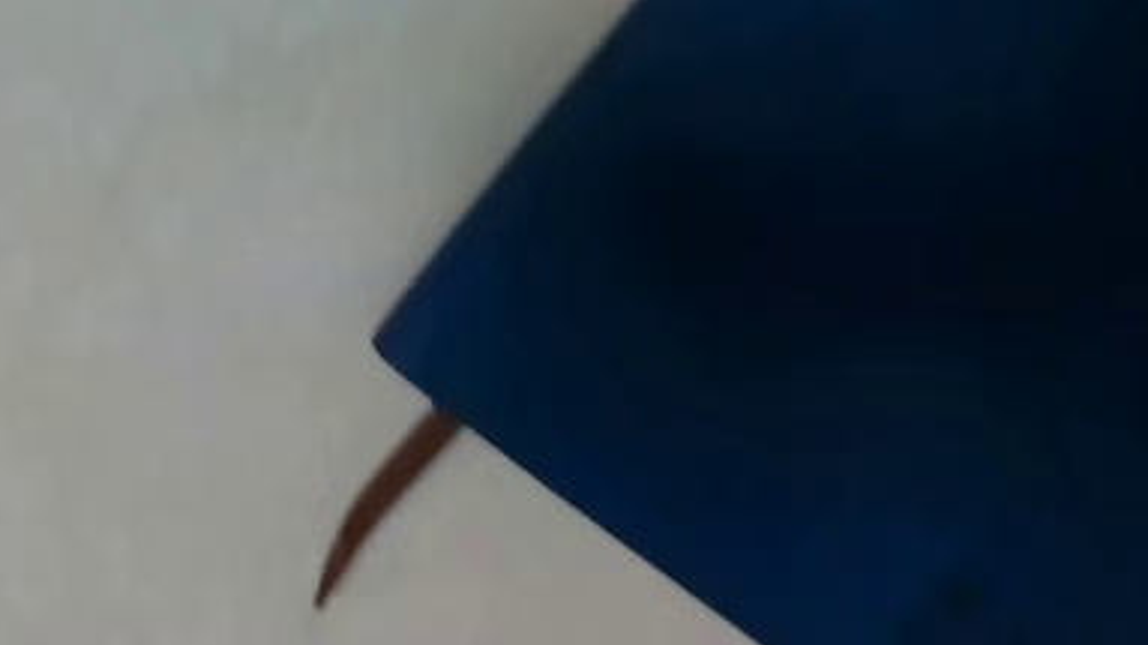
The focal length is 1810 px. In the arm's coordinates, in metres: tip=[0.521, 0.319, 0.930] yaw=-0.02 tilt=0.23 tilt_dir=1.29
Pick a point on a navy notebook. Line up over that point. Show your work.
Navy notebook: pixel (903, 271)
Spot straight below the gripper: (375, 38)
Gap right in the image ≈ 0.087 m
Gap up in the image ≈ -0.039 m
Image right, in the arm's axes = (cos(yaw), sin(yaw)) = (cos(-0.02), sin(-0.02)) = (1.000, -0.020)
Image up, in the arm's axes = (-sin(yaw), cos(yaw)) = (0.020, 1.000)
Move = gap right * image right + gap up * image up = 0.087 * (1.000, -0.020) + (-0.039) * (0.020, 1.000) = (0.086, -0.041) m
New position = tip + move = (0.521, 0.319) + (0.086, -0.041) = (0.607, 0.278) m
Distance to move = sqrt(0.086^2 + (-0.041)^2) = 0.095 m
Lined up to begin with (within 0.02 m)? 0.095 >= 0.02, so no
